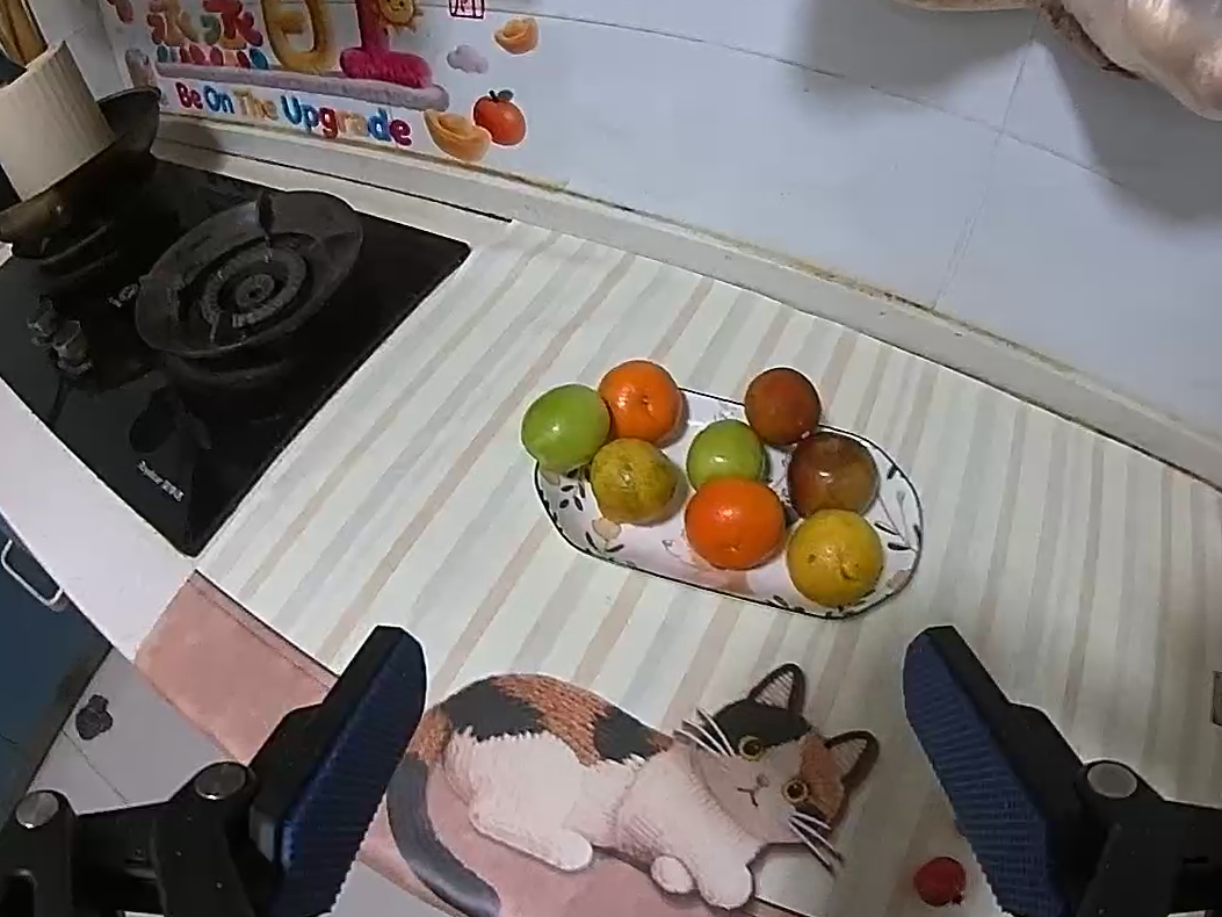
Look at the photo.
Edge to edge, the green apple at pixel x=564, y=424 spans 0.061m.
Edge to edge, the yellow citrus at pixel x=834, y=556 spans 0.061m.
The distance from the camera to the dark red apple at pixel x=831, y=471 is 0.464m.
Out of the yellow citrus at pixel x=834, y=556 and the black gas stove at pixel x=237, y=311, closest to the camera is the yellow citrus.
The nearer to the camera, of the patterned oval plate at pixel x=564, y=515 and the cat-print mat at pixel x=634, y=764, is the cat-print mat.
